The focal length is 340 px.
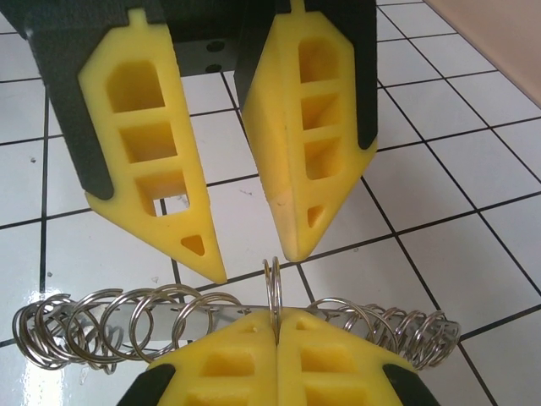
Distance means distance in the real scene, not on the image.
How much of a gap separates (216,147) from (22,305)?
215 millimetres

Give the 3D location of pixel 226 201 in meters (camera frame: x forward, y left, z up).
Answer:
(0.316, 0.041, 0.005)

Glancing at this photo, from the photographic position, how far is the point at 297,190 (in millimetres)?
89

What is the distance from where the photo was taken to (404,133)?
0.394 m

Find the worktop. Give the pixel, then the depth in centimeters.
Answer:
(423, 169), 36.4 centimeters

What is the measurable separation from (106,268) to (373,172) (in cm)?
27.2

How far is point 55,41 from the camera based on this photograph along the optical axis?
66 millimetres

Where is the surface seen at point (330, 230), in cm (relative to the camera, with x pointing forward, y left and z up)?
(31.1, -5.6, -2.2)

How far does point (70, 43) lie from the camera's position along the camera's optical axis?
0.067 meters

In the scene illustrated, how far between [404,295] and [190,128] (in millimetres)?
261

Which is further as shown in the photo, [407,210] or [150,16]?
[407,210]

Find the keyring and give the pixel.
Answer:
(277, 292)

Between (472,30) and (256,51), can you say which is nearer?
(256,51)

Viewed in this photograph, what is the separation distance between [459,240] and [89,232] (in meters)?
0.339

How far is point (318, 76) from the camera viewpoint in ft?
0.299

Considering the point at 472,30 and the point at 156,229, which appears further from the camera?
the point at 472,30

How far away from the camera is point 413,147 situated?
1.253 feet

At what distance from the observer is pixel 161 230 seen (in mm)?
81

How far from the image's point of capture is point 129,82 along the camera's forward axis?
0.077 metres
